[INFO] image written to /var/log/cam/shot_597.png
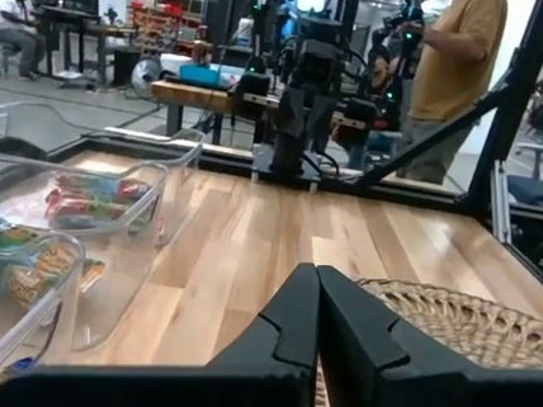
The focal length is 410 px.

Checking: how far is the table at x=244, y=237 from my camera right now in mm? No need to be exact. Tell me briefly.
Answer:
Estimated at 529 millimeters.
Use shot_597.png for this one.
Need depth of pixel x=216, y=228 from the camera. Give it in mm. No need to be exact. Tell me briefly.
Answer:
About 541 millimeters.
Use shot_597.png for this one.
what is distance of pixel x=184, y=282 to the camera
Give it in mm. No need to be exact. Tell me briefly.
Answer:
416 millimeters from the camera.
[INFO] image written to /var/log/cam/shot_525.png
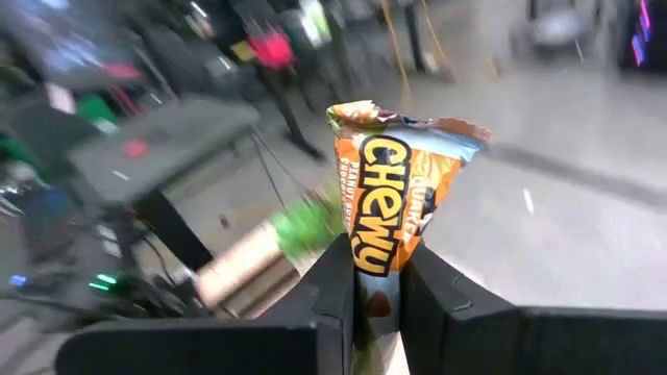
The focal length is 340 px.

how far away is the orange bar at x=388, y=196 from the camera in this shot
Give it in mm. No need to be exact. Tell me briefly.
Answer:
I'd estimate 89 millimeters.
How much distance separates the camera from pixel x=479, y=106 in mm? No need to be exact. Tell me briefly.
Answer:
Pixel x=479, y=106 sits about 2474 millimeters away.
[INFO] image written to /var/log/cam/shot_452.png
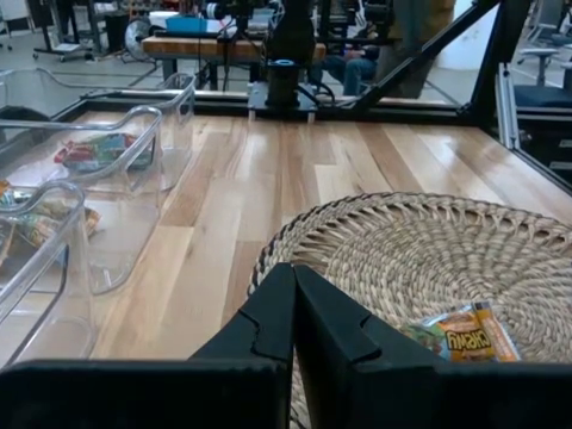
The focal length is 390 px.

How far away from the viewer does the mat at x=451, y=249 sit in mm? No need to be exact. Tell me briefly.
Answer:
Around 372 millimeters.
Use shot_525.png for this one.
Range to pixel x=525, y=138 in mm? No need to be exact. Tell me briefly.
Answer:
The camera is 2084 millimeters from pixel x=525, y=138.
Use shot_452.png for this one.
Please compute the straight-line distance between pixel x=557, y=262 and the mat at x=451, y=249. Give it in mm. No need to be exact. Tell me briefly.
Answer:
Close to 91 millimeters.
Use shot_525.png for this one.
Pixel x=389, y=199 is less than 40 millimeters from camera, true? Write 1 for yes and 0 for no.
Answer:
0
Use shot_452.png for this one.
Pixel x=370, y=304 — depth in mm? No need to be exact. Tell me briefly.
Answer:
301 millimeters from the camera.
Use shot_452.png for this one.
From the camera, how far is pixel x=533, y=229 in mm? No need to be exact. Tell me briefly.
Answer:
412 millimeters from the camera.
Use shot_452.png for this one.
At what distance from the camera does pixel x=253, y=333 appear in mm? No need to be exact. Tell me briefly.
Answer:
66 millimeters from the camera.
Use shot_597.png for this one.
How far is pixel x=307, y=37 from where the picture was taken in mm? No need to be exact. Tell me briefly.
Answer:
Roughly 581 millimeters from the viewpoint.
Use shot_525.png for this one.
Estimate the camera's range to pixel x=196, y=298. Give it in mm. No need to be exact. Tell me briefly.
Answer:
654 millimeters from the camera.
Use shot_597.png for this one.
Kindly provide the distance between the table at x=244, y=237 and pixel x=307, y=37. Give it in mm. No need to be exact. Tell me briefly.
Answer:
The distance is about 295 millimeters.
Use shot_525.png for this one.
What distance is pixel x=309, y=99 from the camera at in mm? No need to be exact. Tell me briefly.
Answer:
Depth: 3277 millimeters.
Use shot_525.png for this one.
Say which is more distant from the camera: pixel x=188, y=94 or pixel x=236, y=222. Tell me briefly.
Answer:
The more distant is pixel x=236, y=222.
